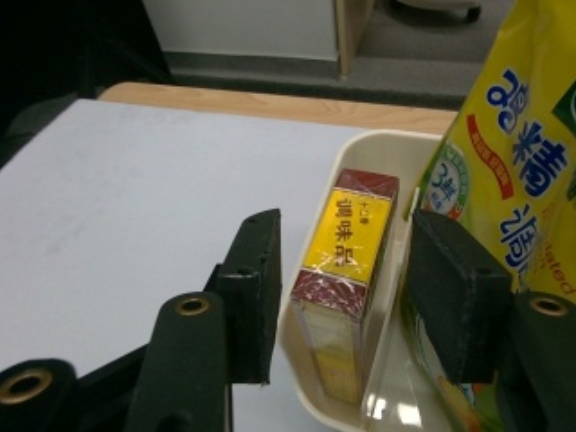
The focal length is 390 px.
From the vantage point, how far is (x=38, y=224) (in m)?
0.34

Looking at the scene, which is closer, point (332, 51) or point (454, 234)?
point (454, 234)

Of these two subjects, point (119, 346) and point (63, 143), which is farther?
point (63, 143)

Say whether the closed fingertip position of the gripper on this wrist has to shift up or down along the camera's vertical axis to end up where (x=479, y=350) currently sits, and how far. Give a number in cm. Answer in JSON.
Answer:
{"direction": "down", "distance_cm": 1.9}

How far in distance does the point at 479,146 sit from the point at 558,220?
57mm

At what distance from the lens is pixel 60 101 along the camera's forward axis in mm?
1448

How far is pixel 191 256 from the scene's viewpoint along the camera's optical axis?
0.971 ft

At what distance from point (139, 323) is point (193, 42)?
1.44 meters

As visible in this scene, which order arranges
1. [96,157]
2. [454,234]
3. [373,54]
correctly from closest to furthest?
1. [454,234]
2. [96,157]
3. [373,54]

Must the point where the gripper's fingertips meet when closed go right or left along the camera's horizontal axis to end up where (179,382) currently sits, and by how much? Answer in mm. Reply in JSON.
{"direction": "left", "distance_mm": 31}

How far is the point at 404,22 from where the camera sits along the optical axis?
1.60 metres

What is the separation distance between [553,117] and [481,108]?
0.04 metres

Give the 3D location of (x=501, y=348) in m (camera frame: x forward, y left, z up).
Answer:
(0.070, -0.040, -0.025)

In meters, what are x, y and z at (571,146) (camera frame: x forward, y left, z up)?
(0.101, -0.077, 0.019)

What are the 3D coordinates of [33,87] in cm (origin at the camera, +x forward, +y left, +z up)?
(134.9, 84.3, 42.8)

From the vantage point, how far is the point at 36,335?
0.28 m

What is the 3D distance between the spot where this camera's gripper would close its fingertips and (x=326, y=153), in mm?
235

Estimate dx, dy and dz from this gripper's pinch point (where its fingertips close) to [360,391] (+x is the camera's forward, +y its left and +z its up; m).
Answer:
(0.062, -0.016, -0.072)

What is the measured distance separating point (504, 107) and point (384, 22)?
172.2 centimetres

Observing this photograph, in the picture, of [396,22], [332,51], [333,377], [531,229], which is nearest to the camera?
[531,229]

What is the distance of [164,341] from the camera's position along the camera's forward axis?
6.1cm

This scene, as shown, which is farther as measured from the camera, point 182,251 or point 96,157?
point 96,157

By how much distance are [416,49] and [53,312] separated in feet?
5.03

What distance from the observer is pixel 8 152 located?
4.415ft

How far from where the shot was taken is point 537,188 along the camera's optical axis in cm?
11.6

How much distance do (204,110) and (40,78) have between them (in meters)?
1.24

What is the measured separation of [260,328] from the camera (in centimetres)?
7.5
